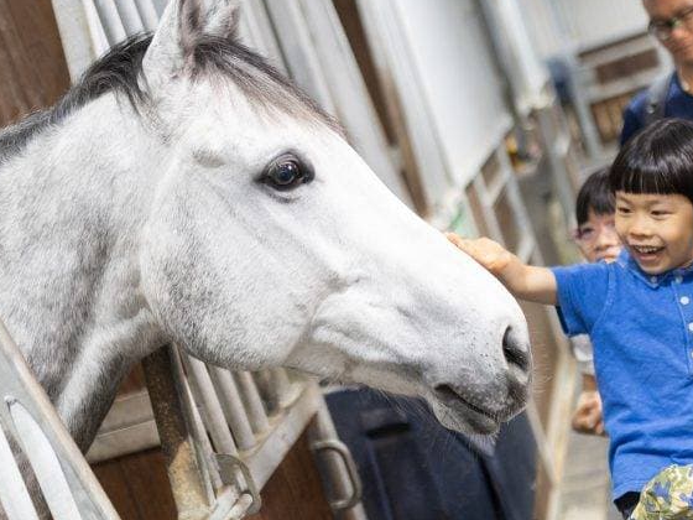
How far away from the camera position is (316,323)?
4.59ft

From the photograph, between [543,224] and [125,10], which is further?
[543,224]

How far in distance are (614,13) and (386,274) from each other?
1092cm

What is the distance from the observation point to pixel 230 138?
4.39ft

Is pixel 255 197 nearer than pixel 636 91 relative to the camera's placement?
Yes

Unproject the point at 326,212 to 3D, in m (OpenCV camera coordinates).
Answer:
(-0.03, -0.07, 1.37)

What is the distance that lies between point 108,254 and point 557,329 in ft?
14.7

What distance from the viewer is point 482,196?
15.1ft

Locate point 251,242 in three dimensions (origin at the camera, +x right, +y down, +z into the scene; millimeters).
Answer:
(-128, -24, 1362)

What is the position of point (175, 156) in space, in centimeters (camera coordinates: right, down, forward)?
(-23, -14, 135)

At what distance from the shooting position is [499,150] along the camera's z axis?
5.56 m

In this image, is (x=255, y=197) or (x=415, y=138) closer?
(x=255, y=197)

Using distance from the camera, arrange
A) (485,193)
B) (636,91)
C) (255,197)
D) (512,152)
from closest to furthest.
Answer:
(255,197) < (485,193) < (512,152) < (636,91)

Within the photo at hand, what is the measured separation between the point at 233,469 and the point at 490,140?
4.03 m

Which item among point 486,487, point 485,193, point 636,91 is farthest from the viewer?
point 636,91

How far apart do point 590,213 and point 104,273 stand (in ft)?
6.02

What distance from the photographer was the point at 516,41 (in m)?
7.77

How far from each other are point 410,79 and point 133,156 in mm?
2742

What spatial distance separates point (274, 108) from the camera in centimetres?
137

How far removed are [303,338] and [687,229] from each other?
81 centimetres

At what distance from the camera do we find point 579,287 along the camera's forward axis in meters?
1.93

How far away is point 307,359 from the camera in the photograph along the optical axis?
1.44m

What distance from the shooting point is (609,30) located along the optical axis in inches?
453
